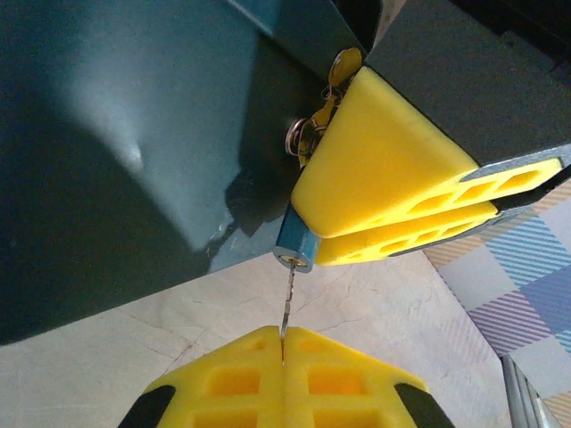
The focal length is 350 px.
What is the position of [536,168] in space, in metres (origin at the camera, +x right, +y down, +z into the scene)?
(0.056, -0.010, 0.076)

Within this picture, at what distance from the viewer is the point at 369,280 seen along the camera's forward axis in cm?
34.0

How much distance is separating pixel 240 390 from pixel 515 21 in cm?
11.2

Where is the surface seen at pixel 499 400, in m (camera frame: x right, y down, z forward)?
(0.260, 0.221, 0.412)

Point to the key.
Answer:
(286,308)

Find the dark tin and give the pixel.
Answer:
(135, 135)

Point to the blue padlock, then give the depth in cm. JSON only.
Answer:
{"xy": [294, 249], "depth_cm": 8.6}

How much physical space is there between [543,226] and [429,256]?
176 millimetres

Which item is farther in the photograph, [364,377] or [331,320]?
[331,320]

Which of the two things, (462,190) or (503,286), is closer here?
(462,190)

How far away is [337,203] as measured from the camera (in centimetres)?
8.2

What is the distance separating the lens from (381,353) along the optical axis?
0.901 feet

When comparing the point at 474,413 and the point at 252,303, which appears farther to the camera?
the point at 474,413

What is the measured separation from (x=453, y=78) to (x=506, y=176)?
0.024m

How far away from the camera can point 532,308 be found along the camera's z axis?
0.566m

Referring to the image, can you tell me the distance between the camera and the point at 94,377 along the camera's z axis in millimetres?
120

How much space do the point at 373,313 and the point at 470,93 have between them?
0.850ft

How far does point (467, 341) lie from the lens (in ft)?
1.508

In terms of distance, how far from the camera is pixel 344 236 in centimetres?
9.6

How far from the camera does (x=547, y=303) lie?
21.87 inches
